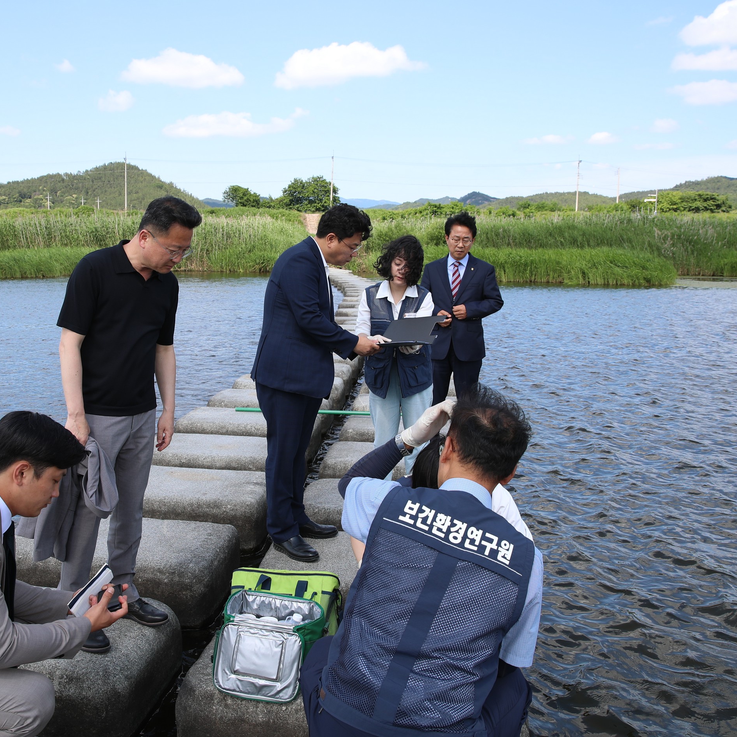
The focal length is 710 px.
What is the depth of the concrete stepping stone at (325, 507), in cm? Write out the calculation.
Edge pixels: (323, 478), (323, 524)
Physical size ≈ 28.1 cm
Size in pixels = 524 − 478 = 46 px
Distance = focal length × physical size ÷ size in pixels = 710 × 28.1 ÷ 46 = 433.7 cm
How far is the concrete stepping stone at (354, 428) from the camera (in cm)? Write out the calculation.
Edge pixels: (340, 432), (374, 432)
Physical size ≈ 30.5 cm
Size in pixels = 374 − 340 = 34 px
Distance = focal length × physical size ÷ size in pixels = 710 × 30.5 ÷ 34 = 636.9 cm
